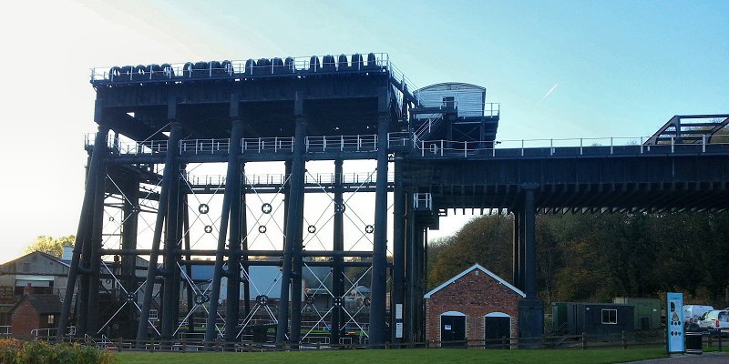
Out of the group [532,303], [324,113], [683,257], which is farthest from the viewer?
[683,257]

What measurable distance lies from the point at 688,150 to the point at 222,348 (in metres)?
28.8

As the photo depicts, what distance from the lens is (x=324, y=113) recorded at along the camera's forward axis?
47469 millimetres

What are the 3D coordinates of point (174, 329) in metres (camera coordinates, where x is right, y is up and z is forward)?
(-13.15, -10.25, 48.31)

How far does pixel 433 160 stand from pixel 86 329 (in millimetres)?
25157

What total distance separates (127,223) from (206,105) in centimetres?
1132

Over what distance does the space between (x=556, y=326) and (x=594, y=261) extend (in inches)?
1119

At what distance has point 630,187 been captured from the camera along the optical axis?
41.4m

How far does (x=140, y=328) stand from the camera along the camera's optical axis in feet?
134

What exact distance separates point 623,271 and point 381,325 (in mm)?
45334

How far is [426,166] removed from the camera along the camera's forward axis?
42938 mm

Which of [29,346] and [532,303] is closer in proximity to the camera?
[29,346]

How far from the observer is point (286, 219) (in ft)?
165

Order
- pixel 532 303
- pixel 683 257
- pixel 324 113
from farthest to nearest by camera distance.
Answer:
pixel 683 257 → pixel 324 113 → pixel 532 303

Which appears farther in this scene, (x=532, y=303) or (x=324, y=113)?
(x=324, y=113)

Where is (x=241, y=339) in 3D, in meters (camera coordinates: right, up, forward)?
(-8.11, -10.38, 45.84)

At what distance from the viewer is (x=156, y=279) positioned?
52.3 metres

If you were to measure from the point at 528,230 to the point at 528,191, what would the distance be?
7.79 ft

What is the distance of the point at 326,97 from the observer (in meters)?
43.6

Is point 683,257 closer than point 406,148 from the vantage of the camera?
No

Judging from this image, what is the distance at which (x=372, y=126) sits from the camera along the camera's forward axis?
5097 cm

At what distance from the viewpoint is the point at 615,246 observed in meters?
77.0

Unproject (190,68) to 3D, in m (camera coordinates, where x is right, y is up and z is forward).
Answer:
(-11.28, 7.37, 45.38)
